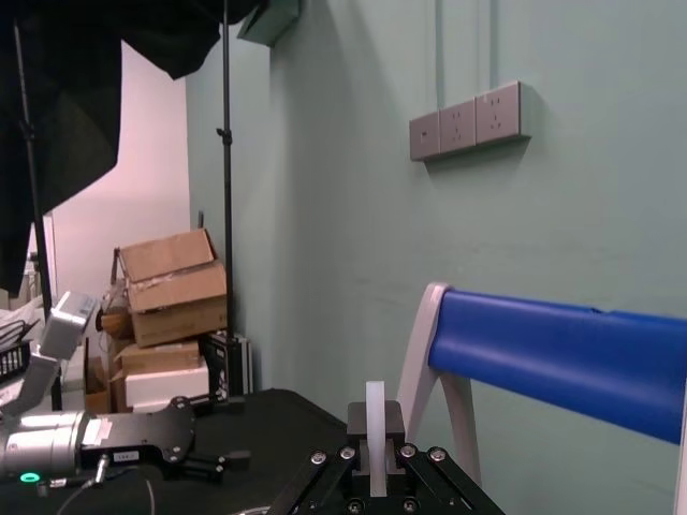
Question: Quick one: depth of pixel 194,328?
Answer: The camera is 1.8 m from pixel 194,328.

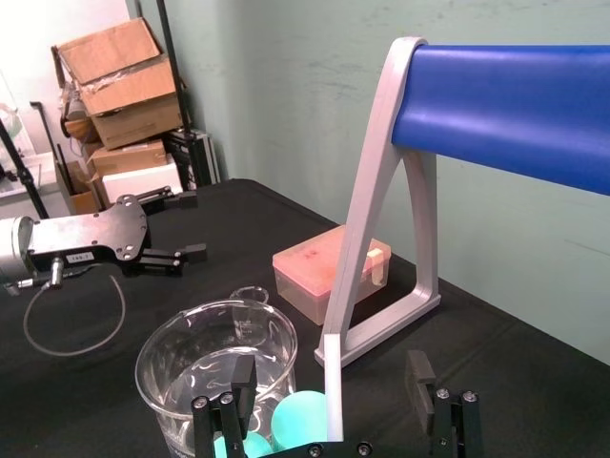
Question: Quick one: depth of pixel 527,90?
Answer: The camera is 0.2 m from pixel 527,90.

